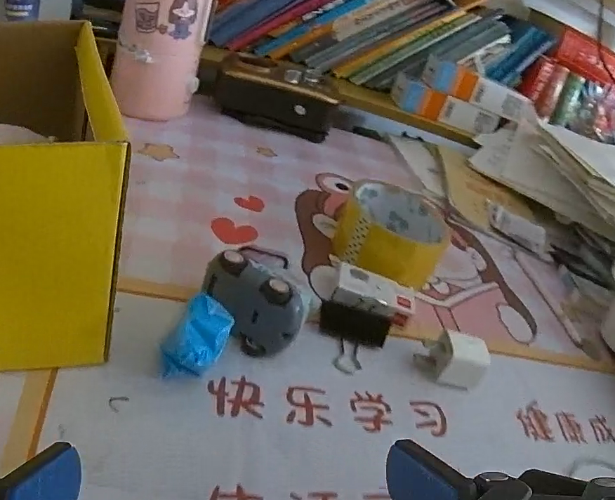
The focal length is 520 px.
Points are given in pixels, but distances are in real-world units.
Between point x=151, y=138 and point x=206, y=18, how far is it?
129mm
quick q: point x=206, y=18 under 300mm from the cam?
no
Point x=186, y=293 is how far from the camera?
301mm
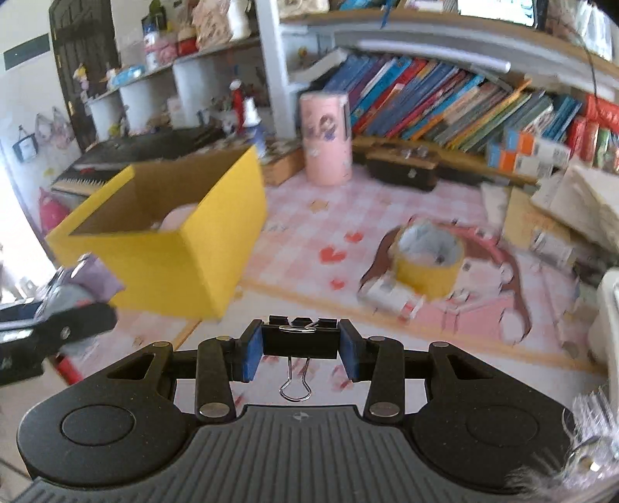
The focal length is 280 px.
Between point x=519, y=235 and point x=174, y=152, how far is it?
789mm
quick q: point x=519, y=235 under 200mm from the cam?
no
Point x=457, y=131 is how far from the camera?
497mm
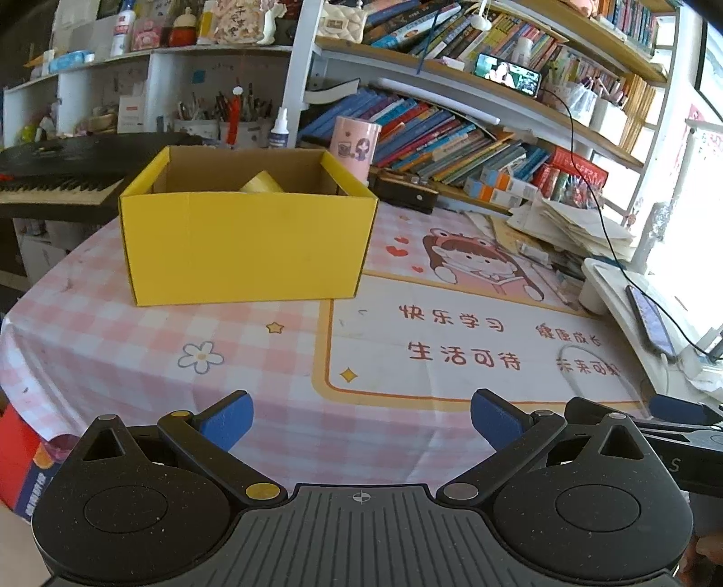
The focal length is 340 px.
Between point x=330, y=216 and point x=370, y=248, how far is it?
190mm
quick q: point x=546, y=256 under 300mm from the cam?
no
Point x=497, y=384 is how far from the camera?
314mm
